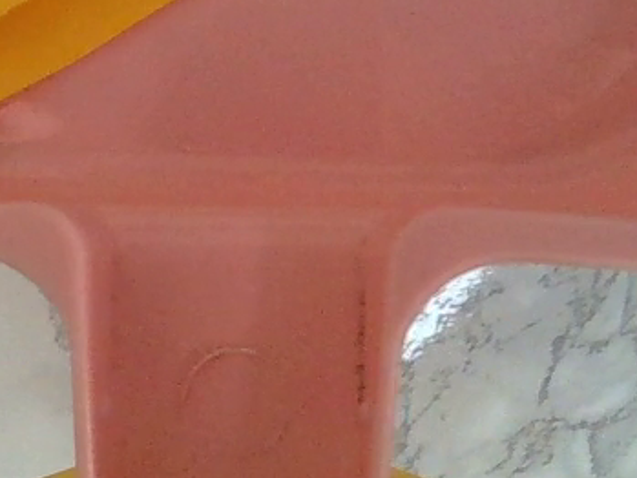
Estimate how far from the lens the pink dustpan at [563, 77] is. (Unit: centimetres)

Around 9.1 cm

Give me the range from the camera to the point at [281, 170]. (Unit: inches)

Around 3.5 in

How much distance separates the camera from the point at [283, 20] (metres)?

Around 0.088 m

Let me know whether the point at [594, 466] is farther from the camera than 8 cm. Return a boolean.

True

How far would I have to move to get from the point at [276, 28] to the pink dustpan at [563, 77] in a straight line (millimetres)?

Around 35 mm

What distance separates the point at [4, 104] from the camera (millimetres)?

Around 85 mm

